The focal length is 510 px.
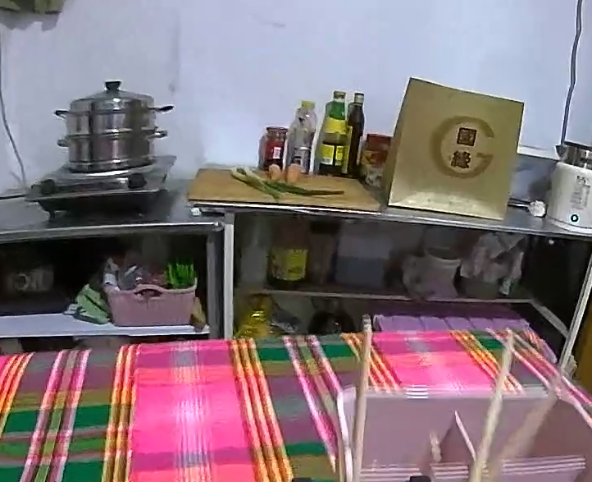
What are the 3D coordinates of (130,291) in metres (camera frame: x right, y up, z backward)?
(-0.386, -0.104, -1.134)

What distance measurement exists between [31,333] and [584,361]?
63.78 inches

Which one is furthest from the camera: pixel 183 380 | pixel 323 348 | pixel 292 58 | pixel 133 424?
pixel 292 58

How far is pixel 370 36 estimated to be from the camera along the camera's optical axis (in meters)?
1.447

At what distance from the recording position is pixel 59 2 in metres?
1.291

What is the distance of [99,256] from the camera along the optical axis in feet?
4.072

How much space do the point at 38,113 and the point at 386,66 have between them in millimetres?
1065

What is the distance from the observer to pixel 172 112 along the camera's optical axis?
1.460 metres

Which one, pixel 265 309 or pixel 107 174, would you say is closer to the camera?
pixel 107 174

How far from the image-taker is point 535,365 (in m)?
0.558

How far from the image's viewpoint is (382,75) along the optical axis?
148.4 centimetres

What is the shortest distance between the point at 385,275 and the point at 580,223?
1.991ft

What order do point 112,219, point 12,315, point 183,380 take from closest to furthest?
1. point 183,380
2. point 112,219
3. point 12,315

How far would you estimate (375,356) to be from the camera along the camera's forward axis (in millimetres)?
560

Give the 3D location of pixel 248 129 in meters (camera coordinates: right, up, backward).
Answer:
(-0.145, 0.340, -1.499)

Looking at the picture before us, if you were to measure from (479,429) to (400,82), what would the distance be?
1383mm

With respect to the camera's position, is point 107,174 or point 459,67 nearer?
point 107,174

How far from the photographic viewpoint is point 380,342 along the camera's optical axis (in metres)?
0.595

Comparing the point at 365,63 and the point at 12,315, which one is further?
the point at 365,63

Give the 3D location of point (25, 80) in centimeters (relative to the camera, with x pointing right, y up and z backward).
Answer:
(-83.7, 54.1, -136.3)

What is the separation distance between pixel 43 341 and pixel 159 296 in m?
0.437

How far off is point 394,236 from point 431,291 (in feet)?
0.675

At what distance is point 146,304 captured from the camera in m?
1.149
